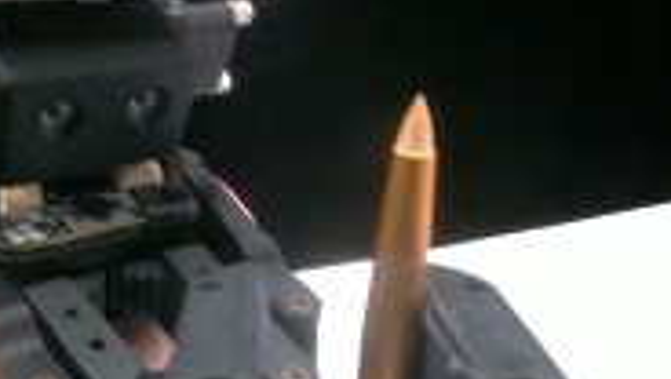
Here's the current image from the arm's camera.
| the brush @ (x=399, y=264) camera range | 8.8 centimeters |
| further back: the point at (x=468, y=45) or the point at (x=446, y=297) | the point at (x=468, y=45) |
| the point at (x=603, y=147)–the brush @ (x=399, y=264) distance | 139.7 centimeters |
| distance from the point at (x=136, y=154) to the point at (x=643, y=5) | 130.5 centimeters |
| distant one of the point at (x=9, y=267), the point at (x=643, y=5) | the point at (x=643, y=5) |
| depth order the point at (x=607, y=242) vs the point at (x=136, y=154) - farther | the point at (x=607, y=242) |
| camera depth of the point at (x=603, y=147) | 141.0 centimeters |
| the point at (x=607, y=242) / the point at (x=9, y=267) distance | 45.8 centimeters |
